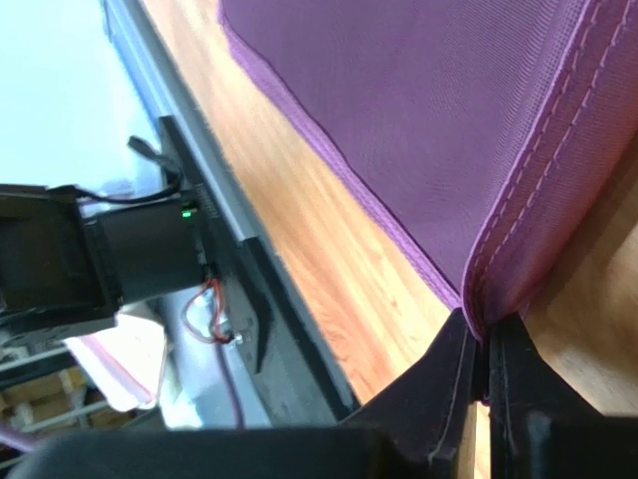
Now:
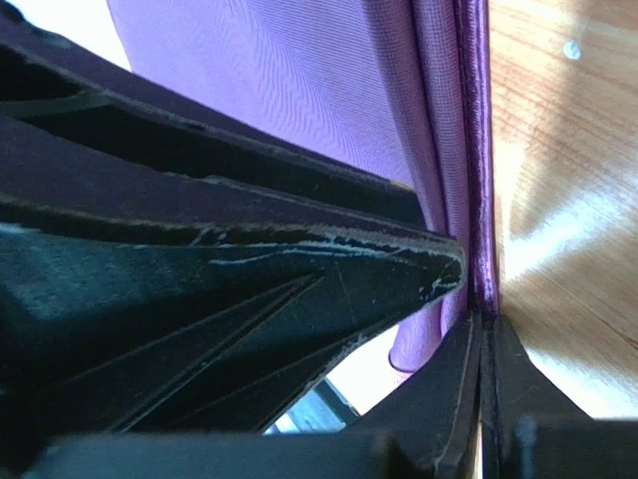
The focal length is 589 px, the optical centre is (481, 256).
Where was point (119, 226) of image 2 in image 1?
moved
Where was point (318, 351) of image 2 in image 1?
moved
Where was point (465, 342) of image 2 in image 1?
on the gripper
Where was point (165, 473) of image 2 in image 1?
on the gripper
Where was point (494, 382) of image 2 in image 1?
on the gripper
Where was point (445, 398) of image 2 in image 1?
on the gripper
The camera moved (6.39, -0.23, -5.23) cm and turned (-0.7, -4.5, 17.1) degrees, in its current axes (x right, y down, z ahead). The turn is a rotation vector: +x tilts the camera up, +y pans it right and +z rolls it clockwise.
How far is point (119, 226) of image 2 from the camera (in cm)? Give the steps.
In image 1: it moved, so can't triangulate
Estimated depth: about 6.9 cm
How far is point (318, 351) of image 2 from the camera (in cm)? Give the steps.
In image 1: it moved, so can't triangulate
Estimated depth: about 11.5 cm
